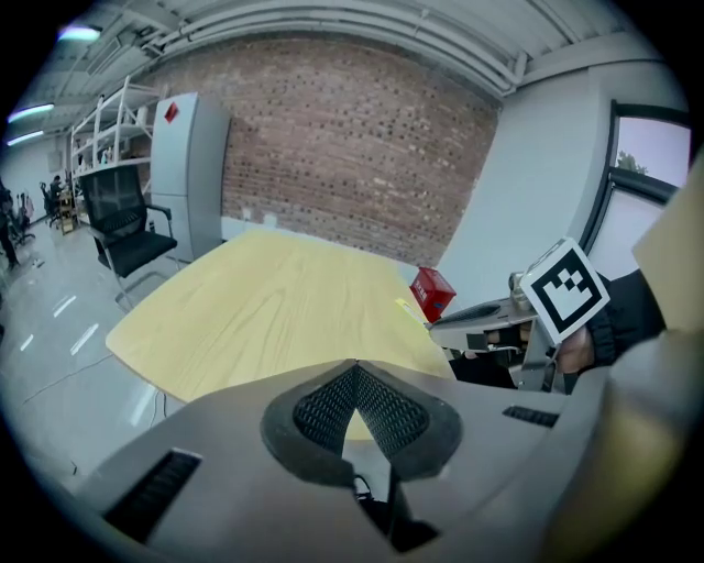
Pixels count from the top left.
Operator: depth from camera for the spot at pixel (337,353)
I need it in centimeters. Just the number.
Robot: 23.8
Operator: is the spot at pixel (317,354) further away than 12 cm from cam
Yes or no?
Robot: Yes
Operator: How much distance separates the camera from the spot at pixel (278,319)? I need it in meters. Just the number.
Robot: 0.259
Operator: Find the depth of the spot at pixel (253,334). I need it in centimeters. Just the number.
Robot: 22.0
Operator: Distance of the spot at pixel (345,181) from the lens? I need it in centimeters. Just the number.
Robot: 140.0
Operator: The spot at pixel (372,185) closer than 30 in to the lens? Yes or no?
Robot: No
